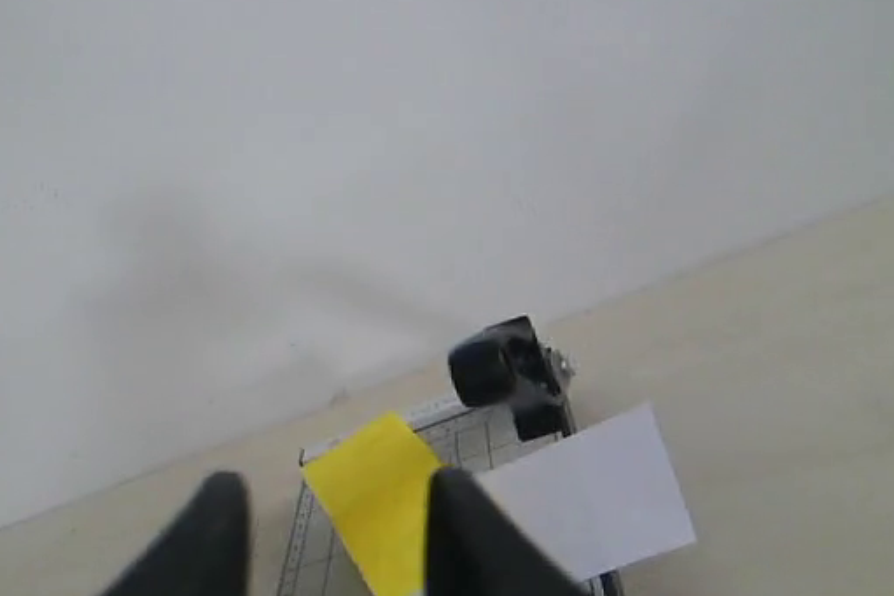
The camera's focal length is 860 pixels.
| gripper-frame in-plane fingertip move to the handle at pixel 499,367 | 5.0 cm to the right, then 3.8 cm down |
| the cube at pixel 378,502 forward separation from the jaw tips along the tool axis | 25.6 cm |
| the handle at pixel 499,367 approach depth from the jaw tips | 13.5 cm |
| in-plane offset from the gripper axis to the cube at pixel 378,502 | 2.2 cm to the right, then 16.6 cm down |
